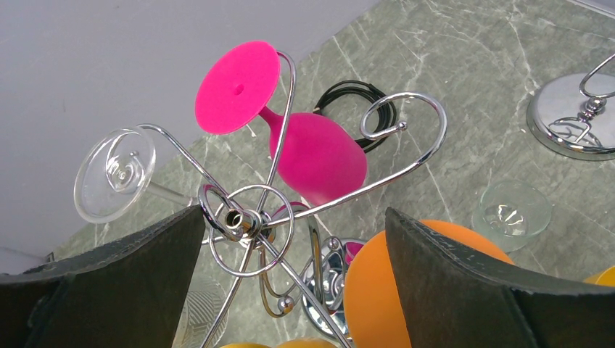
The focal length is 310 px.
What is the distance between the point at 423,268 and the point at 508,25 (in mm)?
665

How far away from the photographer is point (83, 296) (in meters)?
0.069

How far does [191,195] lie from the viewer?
62.6 cm

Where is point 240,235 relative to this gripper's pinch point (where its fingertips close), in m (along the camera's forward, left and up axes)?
(0.027, 0.031, -0.016)

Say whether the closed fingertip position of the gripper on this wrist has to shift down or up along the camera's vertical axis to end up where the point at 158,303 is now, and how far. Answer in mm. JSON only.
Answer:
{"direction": "down", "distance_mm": 25}

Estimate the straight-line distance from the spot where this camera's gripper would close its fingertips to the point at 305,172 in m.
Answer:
0.140

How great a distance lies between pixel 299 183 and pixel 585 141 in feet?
1.405

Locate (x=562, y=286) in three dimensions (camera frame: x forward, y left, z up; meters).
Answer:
(0.060, -0.050, -0.022)

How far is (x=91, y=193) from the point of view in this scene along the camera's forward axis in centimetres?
21.4

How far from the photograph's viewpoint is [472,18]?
611 mm

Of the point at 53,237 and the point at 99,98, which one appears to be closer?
the point at 99,98

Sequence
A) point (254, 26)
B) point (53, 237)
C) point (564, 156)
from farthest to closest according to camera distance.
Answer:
point (53, 237) → point (254, 26) → point (564, 156)

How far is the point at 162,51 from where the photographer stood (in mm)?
533

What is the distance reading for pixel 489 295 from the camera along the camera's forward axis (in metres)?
0.065

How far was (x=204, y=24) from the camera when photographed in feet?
1.772

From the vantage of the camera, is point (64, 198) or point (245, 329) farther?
point (64, 198)

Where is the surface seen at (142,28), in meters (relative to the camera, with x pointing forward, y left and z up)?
(0.494, 0.262, 0.235)

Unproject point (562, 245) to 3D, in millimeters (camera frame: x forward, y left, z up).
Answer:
(408, -337, -91)

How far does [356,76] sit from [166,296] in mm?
596

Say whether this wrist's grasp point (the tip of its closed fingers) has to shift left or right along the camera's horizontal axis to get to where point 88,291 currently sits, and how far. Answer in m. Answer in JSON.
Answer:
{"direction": "left", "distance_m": 0.044}

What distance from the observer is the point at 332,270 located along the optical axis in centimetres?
45.8

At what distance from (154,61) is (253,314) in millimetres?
454

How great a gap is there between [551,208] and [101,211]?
0.527m

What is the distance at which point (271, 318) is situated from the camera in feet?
1.569

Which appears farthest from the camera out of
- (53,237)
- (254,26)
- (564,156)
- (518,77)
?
(53,237)

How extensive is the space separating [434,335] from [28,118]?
0.642 m

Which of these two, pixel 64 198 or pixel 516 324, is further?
pixel 64 198
